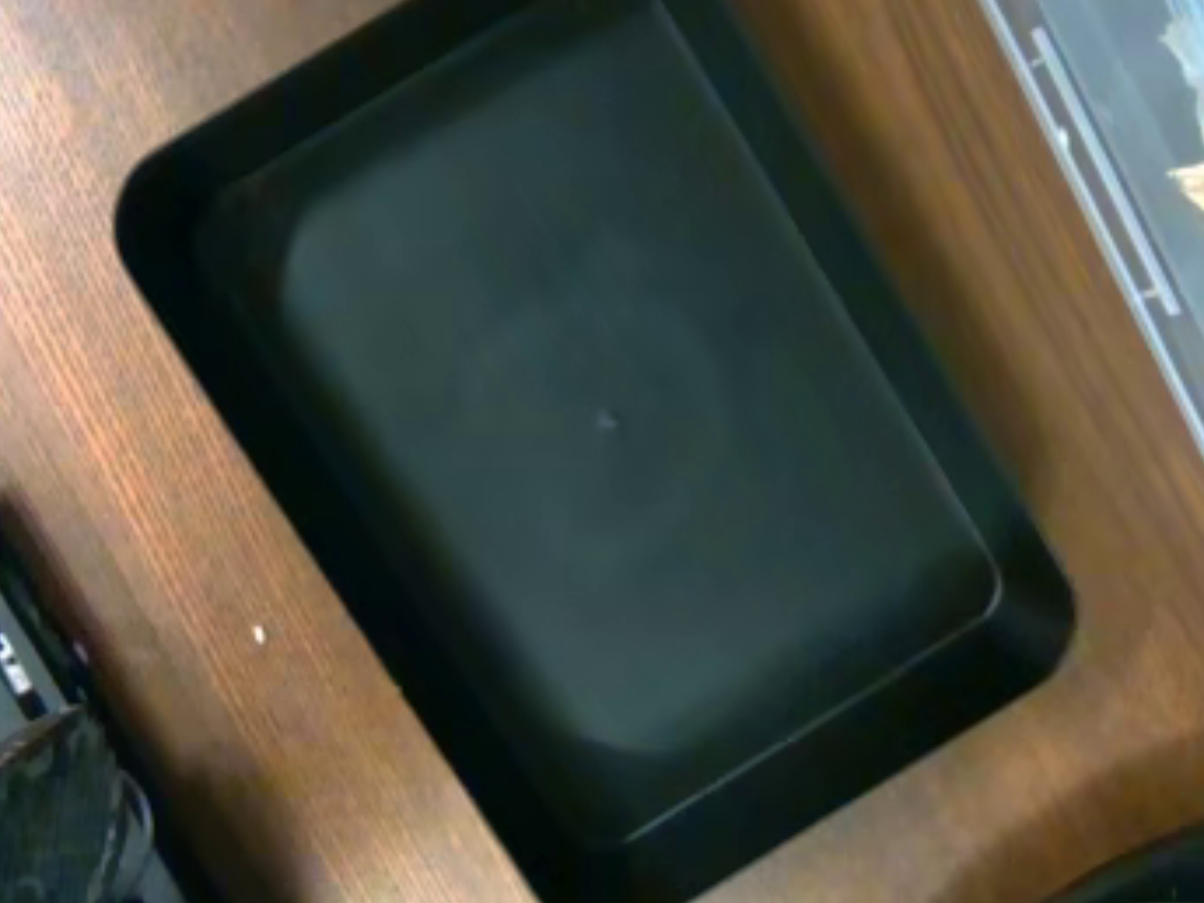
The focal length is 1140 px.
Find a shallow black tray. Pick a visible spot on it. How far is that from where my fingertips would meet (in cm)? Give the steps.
Where the fingertips would meet: pixel (669, 770), depth ~ 9.5 cm
Shallow black tray: pixel (509, 278), depth ~ 36.5 cm
Ahead = object depth - fingertip depth = 36.5 - 9.5 = 27.0 cm
Right of the fingertips ~ -5.4 cm
Down from the fingertips ~ -6.2 cm
Straight-line distance = sqrt(ahead**2 + right**2 + down**2) = sqrt(27.0**2 + (-5.4)**2 + (-6.2)**2) = 28.2 cm
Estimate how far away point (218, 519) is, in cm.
36.5
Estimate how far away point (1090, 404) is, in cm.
38.2
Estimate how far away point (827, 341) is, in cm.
37.2
